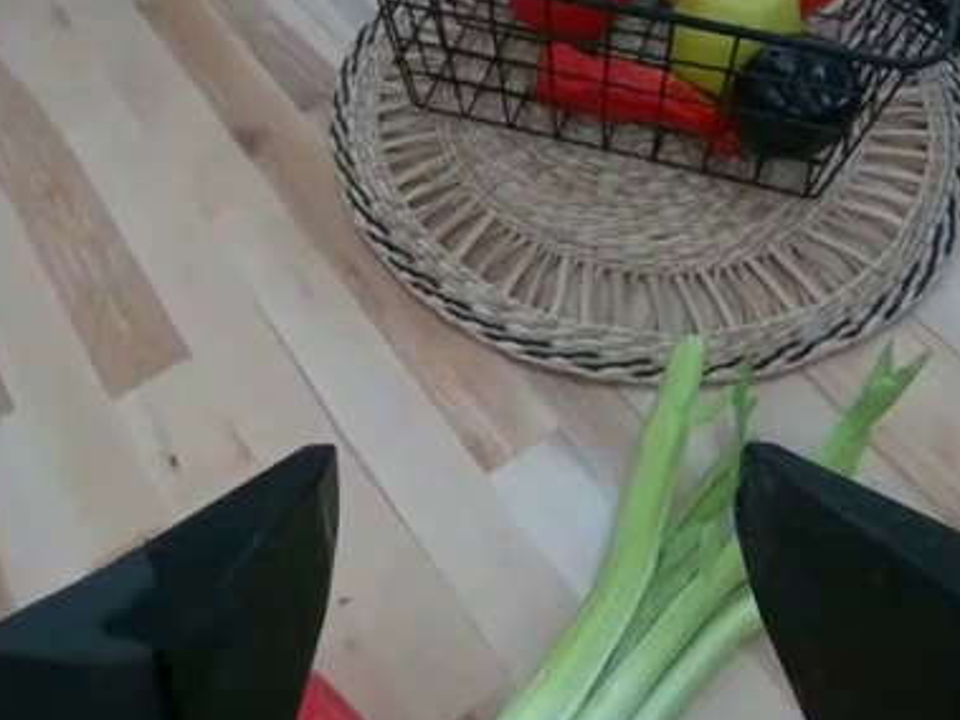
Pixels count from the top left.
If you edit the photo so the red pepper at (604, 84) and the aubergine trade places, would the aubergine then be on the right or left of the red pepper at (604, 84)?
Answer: left
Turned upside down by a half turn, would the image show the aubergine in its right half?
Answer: no
